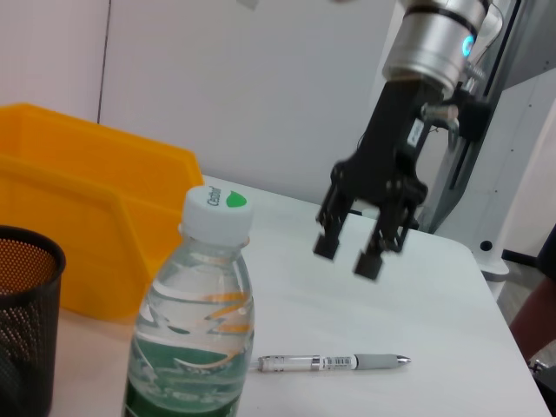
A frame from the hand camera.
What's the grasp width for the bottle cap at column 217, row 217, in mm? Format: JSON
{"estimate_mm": 30}
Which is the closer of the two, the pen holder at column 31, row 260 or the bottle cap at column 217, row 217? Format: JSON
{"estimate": "bottle cap"}
